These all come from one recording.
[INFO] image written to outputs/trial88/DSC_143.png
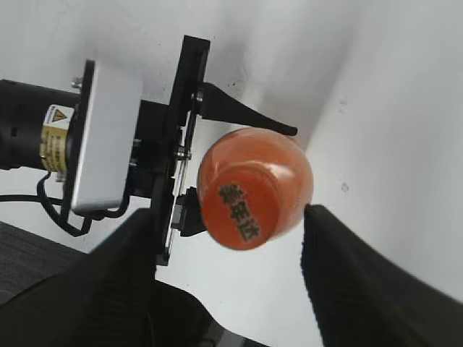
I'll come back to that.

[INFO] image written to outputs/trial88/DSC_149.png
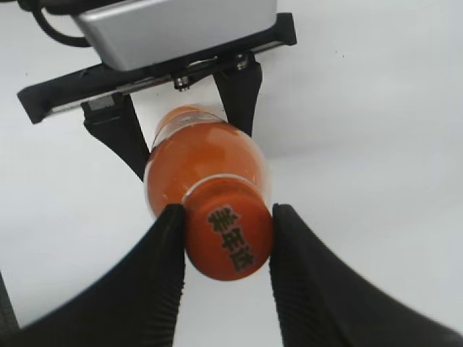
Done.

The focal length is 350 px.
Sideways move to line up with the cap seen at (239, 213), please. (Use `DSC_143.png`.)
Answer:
0.3 centimetres right
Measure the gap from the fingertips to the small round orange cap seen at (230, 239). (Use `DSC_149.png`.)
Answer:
1.3 centimetres
